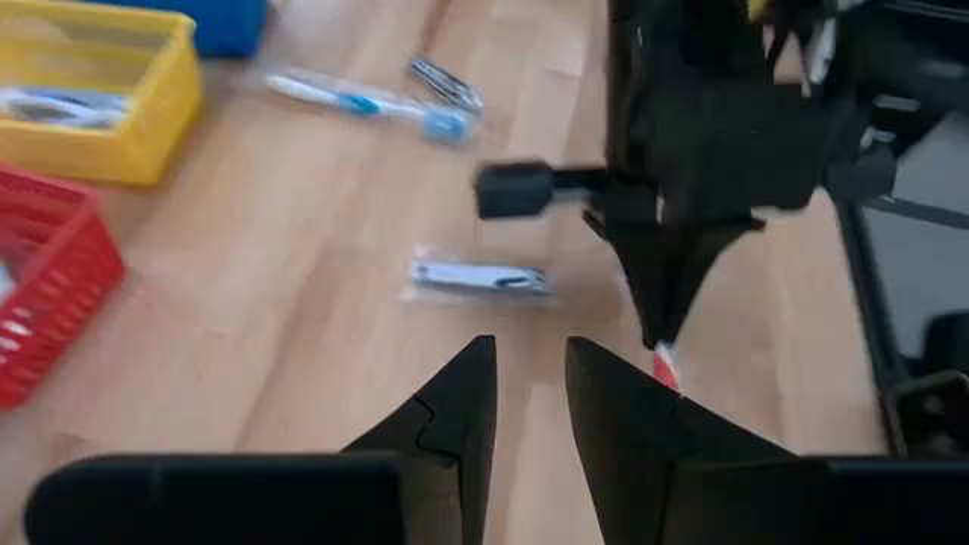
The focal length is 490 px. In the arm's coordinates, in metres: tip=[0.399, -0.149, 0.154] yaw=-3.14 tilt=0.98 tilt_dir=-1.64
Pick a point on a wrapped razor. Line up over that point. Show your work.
Wrapped razor: at (480, 279)
Spot straight below the gripper: (476, 504)
Gap right in the image ≈ -0.001 m
Gap up in the image ≈ 0.117 m
Image right, in the arm's axes = (cos(yaw), sin(yaw)) = (cos(-3.14), sin(-3.14)) = (-1.000, -0.002)
Image up, in the arm's axes = (-sin(yaw), cos(yaw)) = (0.002, -1.000)
Move = gap right × image right + gap up × image up = -0.001 × (-1.000, -0.002) + 0.117 × (0.002, -1.000) = (0.001, -0.117) m
Goal = tip + move = (0.399, -0.149) + (0.001, -0.117) = (0.400, -0.266) m
Length of the move = √(0.001² + (-0.117)²) = 0.117 m
Already lined up (within 0.02 m)? 0.117 ≥ 0.02, so no
